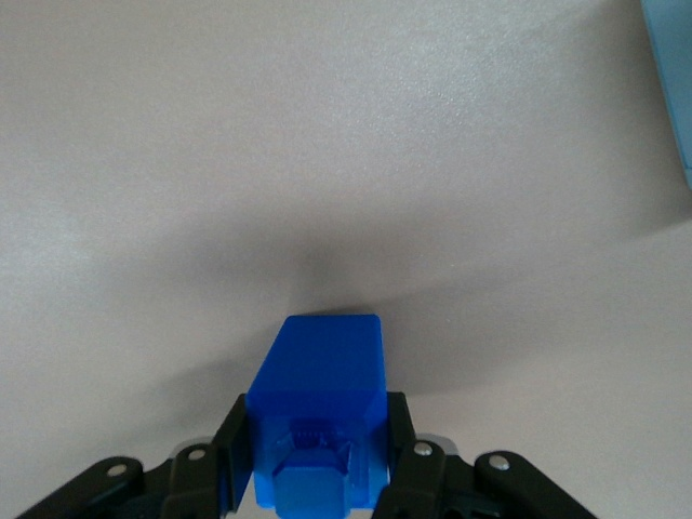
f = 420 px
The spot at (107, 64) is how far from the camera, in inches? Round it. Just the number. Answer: 7
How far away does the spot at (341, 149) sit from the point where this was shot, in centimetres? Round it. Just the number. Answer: 18
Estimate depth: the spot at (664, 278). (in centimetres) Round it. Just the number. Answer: 19
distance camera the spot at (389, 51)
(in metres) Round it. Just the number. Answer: 0.17
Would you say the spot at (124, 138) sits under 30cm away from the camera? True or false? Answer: true
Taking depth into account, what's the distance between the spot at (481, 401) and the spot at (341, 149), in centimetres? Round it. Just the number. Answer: 14
